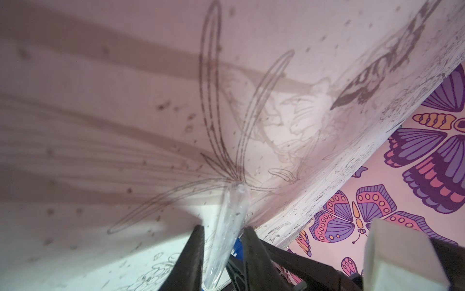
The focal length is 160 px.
From the tips of the fingers, how far is it to the tube at pixel (x=226, y=227)? [cm]
1.5 cm
